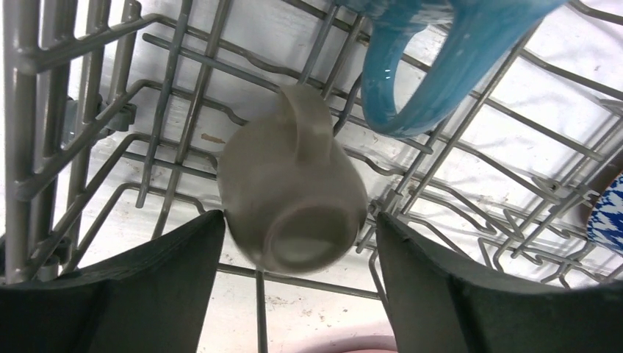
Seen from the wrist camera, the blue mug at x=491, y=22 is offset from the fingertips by 4 cm to the right.
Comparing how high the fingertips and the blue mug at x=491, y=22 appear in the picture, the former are lower.
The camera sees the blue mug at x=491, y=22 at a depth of 6 cm.
